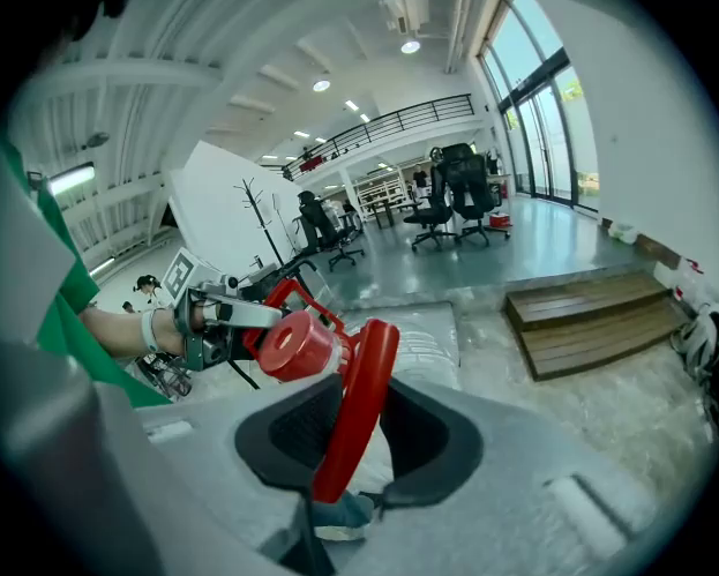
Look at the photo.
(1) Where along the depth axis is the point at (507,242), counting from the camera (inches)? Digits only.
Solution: 62.4
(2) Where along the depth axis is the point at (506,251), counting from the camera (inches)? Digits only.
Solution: 57.5
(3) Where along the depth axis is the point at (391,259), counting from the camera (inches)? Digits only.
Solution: 88.0
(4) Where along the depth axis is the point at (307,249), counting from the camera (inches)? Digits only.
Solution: 170.4
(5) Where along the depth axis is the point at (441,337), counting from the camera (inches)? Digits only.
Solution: 42.2
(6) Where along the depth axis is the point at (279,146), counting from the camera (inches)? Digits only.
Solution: 217.1
